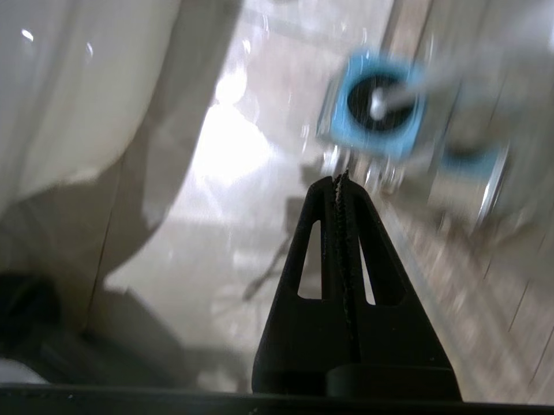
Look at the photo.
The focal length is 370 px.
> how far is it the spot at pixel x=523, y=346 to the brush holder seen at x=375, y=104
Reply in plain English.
Close to 51.7 cm.
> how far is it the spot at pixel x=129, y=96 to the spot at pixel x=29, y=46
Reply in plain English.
Close to 34.0 cm.
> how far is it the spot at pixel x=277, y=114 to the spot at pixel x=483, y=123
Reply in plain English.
Close to 32.4 cm.
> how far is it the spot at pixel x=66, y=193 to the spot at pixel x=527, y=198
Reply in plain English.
Close to 73.8 cm.
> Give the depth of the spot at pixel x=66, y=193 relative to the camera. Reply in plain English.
The depth is 59.4 cm.
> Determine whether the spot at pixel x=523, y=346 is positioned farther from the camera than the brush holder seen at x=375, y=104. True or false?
True.
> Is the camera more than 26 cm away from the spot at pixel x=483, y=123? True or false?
True.
